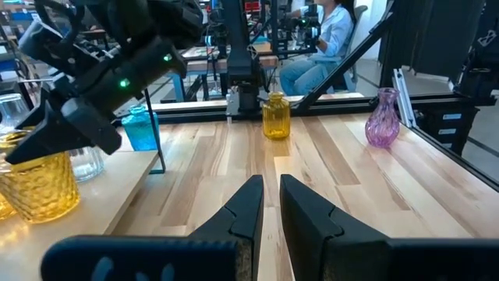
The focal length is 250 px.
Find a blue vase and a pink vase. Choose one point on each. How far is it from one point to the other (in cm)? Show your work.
Blue vase: at (136, 123), depth ≈ 50.2 cm
Pink vase: at (382, 125), depth ≈ 47.9 cm
Offset in the image plane ≈ 48.0 cm
Depth offset = 50.2 − 47.9 = 2.3 cm
Total distance = √(offset in the image plane² + depth offset²) = √(48.0² + 2.3²) = 48.1 cm
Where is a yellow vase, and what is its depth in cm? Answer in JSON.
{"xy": [39, 187], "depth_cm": 28.6}
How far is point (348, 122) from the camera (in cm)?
62.3
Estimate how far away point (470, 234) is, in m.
0.30
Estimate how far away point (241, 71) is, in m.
0.60
